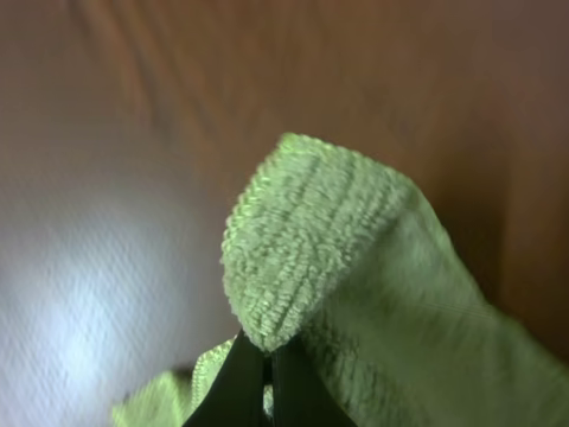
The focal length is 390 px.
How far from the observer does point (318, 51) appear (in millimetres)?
199

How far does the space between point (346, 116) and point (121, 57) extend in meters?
0.13

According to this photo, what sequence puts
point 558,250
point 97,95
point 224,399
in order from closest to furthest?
point 224,399, point 558,250, point 97,95

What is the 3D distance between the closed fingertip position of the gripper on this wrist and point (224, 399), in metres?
0.03

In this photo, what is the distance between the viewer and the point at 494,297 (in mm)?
179

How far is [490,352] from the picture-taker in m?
0.17

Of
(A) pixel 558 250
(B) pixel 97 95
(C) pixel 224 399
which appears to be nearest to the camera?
(C) pixel 224 399

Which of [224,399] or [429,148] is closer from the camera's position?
[224,399]

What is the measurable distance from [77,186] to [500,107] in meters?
0.22

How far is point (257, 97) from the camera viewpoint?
198 millimetres

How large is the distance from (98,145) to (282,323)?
0.16 m

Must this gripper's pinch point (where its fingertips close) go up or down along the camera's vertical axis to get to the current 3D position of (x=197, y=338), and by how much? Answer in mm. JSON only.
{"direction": "down", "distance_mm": 26}

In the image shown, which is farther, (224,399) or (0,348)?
(0,348)

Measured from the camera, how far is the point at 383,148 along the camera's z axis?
0.626 ft

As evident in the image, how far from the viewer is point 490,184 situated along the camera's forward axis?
0.19 m

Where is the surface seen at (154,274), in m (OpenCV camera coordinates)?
(-0.066, 0.031, 0.190)

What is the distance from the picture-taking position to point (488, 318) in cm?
17.7

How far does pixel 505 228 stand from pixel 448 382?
74mm

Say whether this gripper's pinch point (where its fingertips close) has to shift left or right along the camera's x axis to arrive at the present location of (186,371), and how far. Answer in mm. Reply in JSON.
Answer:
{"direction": "left", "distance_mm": 41}

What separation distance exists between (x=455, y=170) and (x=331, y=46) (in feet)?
0.29

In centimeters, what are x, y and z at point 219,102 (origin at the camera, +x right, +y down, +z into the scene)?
(-3.4, -5.8, 19.9)

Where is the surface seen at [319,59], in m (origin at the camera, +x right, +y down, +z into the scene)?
(0.018, -0.079, 0.199)

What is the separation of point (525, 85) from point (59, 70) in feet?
0.80

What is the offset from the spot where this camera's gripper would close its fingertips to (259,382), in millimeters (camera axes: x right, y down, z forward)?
(2, -5, -28)

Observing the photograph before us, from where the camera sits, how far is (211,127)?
19.8 cm

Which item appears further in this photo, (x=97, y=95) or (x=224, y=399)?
(x=97, y=95)

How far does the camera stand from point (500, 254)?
18.1cm
